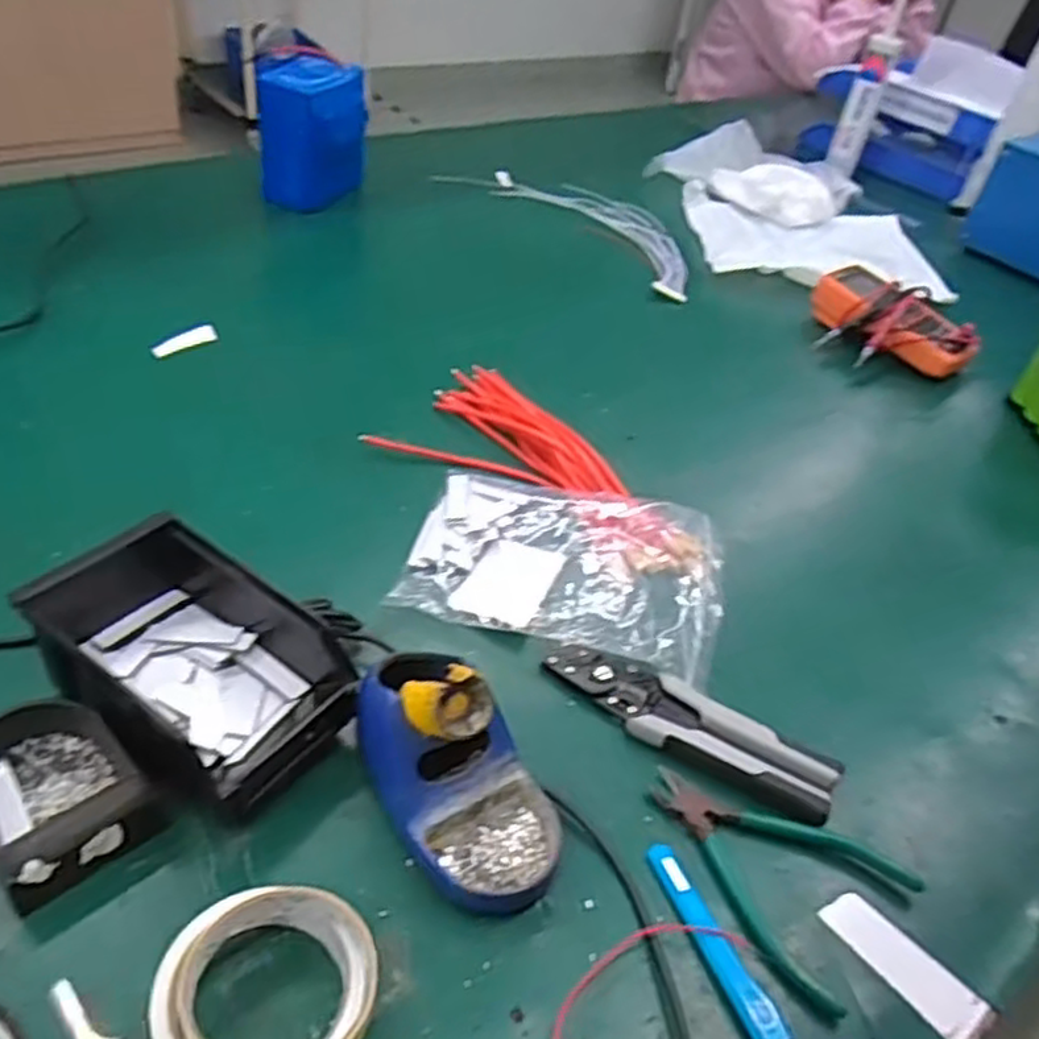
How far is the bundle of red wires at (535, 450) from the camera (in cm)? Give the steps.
Edge pixels: (372, 435), (665, 569)
Actual size parallel to the image plane ≈ 27.5 cm
Size in pixels = √((665 − 372)² + (569 − 435)²) = 322 px
Focal length ≈ 870 px
Distance from the camera = focal length × actual size ÷ size in pixels = 870 × 27.5 ÷ 322 = 74.3 cm
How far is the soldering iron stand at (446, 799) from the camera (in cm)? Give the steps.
Edge pixels: (389, 656), (525, 910)
Actual size parallel to the image plane ≈ 15.9 cm
Size in pixels = √((525 − 389)² + (910 − 656)²) = 288 px
Distance from the camera = focal length × actual size ÷ size in pixels = 870 × 15.9 ÷ 288 = 48.0 cm
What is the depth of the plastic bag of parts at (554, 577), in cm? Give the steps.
Edge pixels: (415, 538), (722, 617)
Actual size parallel to the image plane ≈ 23.9 cm
Size in pixels = √((722 − 415)² + (617 − 538)²) = 317 px
Distance from the camera = focal length × actual size ÷ size in pixels = 870 × 23.9 ÷ 317 = 65.6 cm
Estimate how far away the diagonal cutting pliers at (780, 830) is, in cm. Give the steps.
Edge pixels: (659, 768), (844, 1016)
Actual size parallel to the image plane ≈ 17.7 cm
Size in pixels = √((844 − 659)² + (1016 − 768)²) = 309 px
Distance from the camera = focal length × actual size ÷ size in pixels = 870 × 17.7 ÷ 309 = 49.8 cm
